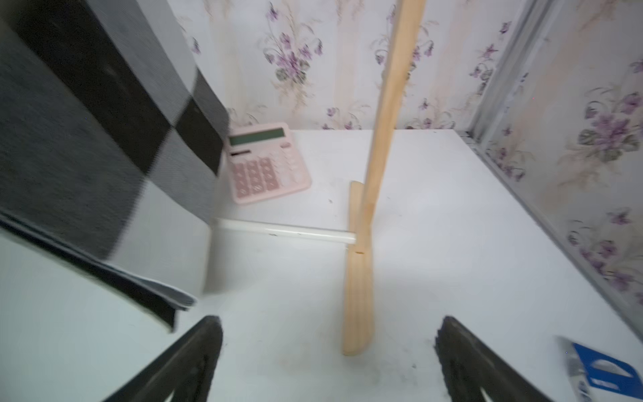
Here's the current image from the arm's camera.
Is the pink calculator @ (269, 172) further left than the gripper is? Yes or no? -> yes
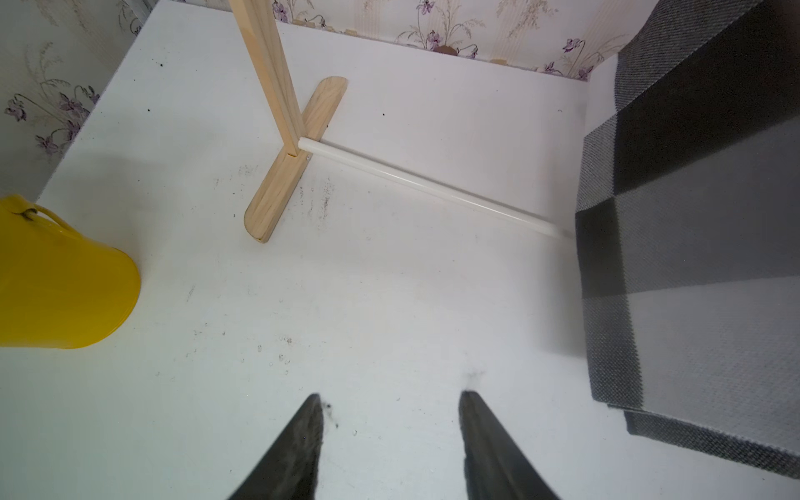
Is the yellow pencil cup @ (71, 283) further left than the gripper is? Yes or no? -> yes
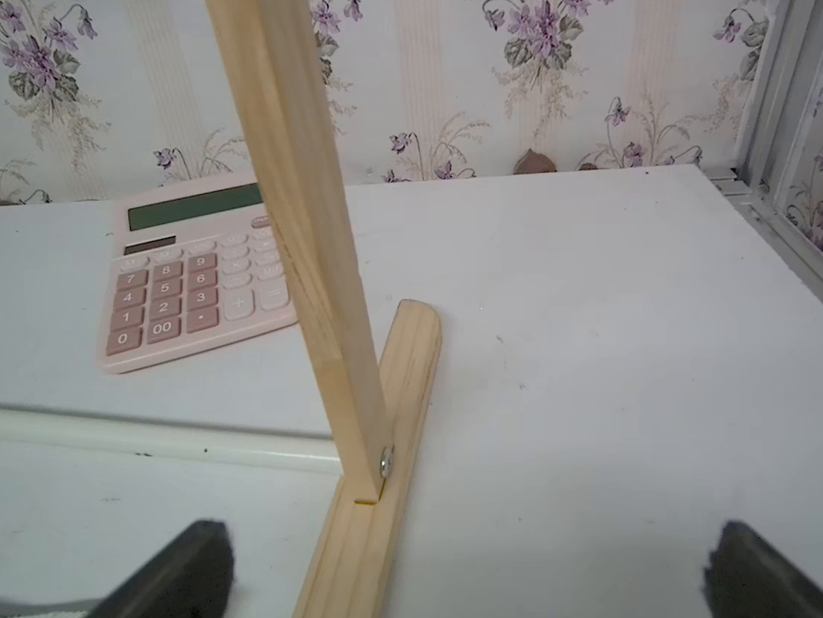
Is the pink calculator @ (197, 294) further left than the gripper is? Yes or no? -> yes
